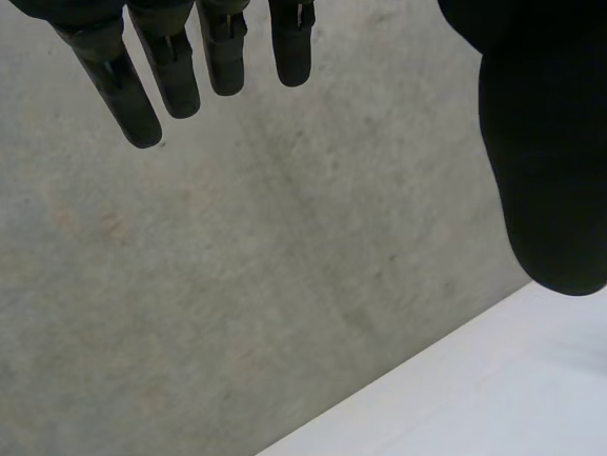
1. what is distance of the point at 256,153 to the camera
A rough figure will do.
67 centimeters
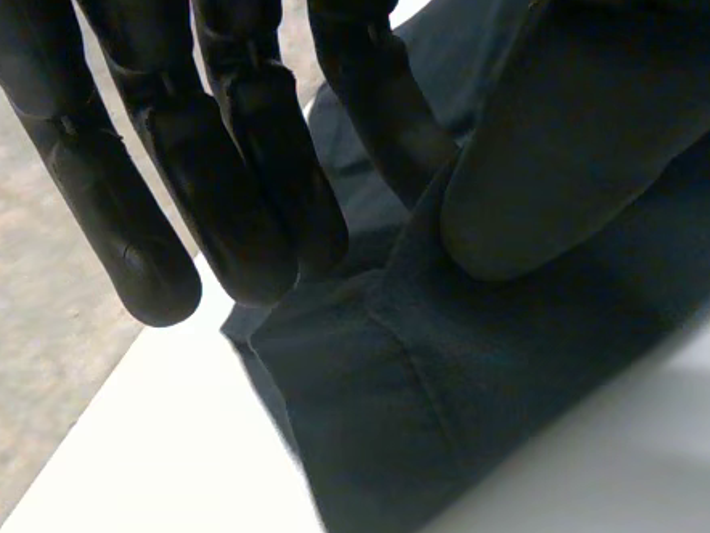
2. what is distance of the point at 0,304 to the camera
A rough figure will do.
46 centimeters
